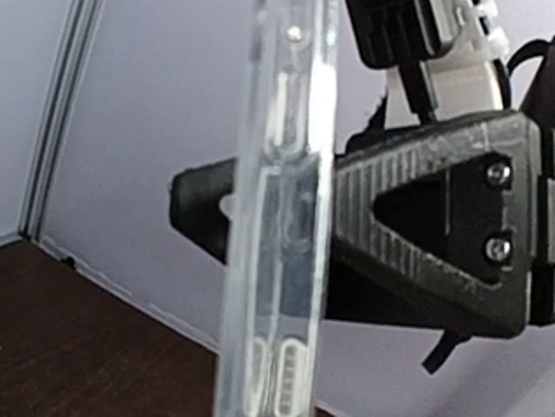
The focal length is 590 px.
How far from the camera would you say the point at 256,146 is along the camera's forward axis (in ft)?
0.24

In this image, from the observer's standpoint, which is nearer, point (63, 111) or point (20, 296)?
point (20, 296)

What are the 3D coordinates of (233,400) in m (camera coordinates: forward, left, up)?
(0.067, 0.005, -0.023)

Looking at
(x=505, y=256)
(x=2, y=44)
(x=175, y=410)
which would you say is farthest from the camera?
(x=2, y=44)

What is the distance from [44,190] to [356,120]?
501 millimetres

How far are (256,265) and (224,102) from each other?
0.72 meters

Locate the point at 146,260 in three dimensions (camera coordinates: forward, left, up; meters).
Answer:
(0.864, 0.196, -0.078)

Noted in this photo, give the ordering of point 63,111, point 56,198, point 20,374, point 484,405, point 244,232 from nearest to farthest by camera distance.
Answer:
point 244,232
point 20,374
point 484,405
point 63,111
point 56,198

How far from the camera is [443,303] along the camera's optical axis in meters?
0.14

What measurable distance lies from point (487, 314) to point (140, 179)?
73.8 cm

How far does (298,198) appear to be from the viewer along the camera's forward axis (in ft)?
0.24

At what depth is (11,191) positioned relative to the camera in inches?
33.00

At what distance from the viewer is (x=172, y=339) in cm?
77.2

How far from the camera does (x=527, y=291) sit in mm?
160

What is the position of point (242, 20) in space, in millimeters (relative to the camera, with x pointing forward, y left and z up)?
(741, 44, 245)

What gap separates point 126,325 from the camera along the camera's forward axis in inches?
29.87

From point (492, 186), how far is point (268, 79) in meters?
0.11

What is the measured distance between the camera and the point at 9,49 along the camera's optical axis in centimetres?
70.7

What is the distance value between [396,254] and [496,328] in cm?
4.4

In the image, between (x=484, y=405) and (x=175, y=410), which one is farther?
(x=484, y=405)

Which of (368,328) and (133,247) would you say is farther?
(133,247)

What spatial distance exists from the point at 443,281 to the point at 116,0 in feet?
2.54

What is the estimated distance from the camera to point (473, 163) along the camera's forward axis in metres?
0.16
